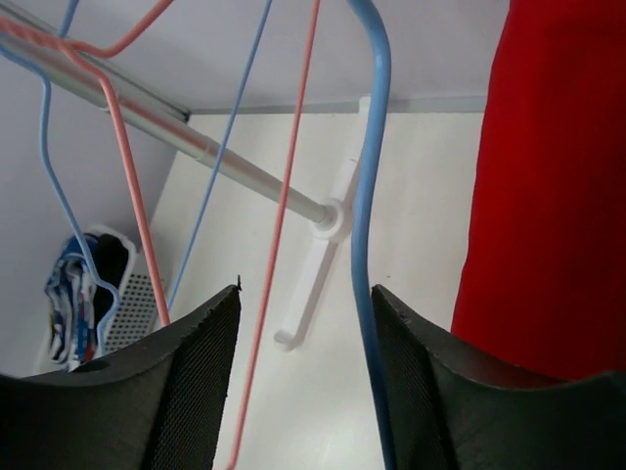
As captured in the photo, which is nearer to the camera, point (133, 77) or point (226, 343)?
point (226, 343)

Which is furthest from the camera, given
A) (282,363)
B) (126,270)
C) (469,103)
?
(126,270)

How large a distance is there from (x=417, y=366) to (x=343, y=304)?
41.2 cm

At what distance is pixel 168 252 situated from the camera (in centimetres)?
78.7

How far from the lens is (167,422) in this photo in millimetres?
75

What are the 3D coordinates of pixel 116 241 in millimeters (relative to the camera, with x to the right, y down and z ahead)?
(-355, 6, 691)

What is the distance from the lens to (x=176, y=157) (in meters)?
0.873

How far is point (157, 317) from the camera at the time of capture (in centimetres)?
75.3

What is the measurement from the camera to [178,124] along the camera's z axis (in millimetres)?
303

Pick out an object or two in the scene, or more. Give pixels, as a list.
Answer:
- red trousers (558, 186)
- pink hanger wire (280, 225)
- blue hanger wire (364, 196)

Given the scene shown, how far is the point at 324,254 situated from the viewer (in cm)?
51.6

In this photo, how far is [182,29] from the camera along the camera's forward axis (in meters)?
0.552

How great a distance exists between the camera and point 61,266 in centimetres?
63.6

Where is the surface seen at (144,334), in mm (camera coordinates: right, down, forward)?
(-325, 185, 735)

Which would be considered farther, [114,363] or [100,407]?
[114,363]

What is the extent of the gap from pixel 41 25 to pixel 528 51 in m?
0.839

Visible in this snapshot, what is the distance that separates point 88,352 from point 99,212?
34.3 centimetres

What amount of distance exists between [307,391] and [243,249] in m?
0.260
